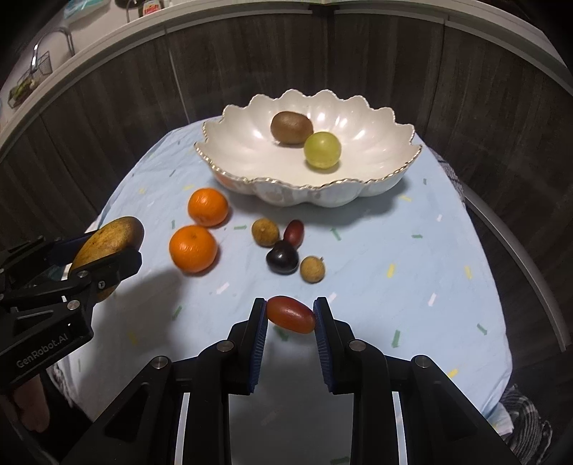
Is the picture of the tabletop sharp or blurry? Fairly sharp and clear
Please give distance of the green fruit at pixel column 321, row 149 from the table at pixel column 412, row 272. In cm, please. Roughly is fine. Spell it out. seventeen centimetres
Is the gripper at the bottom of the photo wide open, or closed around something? Closed around a small reddish-brown object
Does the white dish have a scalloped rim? Yes, it does
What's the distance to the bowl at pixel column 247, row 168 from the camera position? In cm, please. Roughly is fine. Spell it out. twenty-eight centimetres
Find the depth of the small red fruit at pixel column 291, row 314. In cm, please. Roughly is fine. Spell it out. eleven centimetres
